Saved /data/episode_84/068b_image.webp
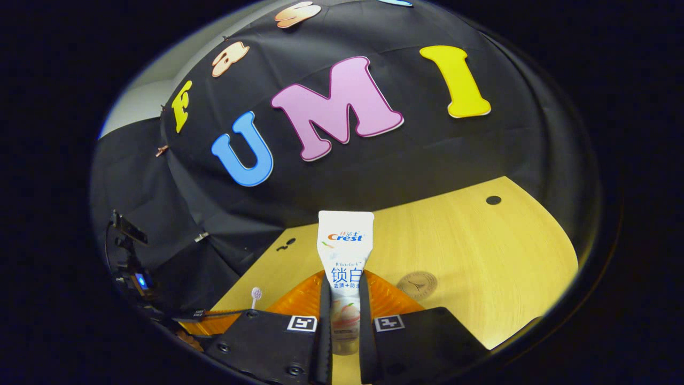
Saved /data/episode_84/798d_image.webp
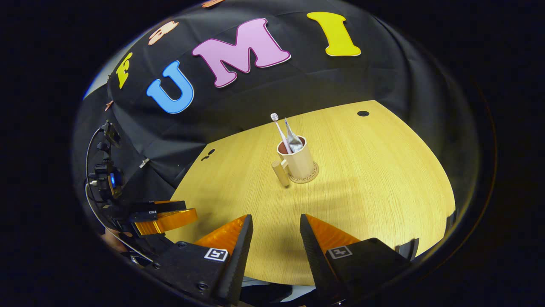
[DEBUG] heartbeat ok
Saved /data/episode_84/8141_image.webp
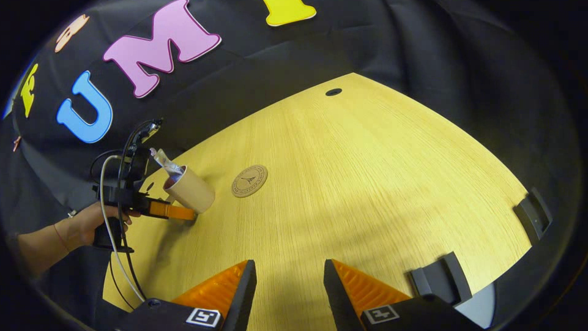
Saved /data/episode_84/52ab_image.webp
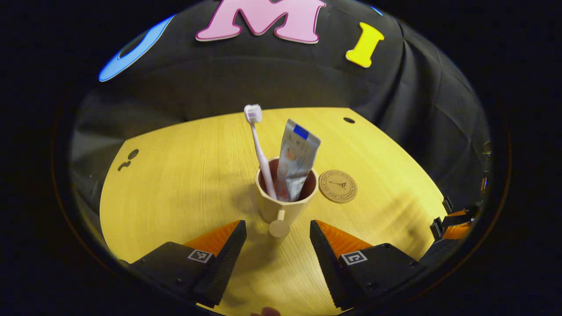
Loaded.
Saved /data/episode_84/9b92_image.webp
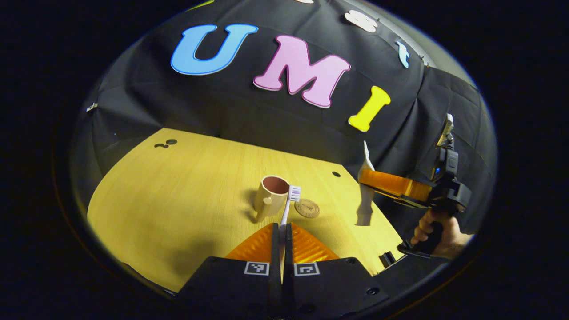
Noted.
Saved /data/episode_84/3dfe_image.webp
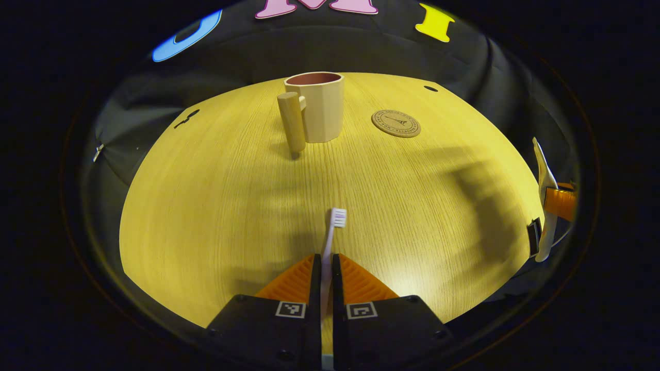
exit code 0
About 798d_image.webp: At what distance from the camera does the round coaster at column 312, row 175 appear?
35.2 centimetres
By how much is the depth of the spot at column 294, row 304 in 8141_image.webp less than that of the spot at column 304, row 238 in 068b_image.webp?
57.6 centimetres
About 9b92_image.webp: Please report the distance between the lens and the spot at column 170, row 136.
50.8 centimetres
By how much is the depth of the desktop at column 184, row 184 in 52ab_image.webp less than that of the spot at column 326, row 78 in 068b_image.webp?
15.5 centimetres
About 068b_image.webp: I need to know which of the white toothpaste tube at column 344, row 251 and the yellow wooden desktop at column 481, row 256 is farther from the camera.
the yellow wooden desktop
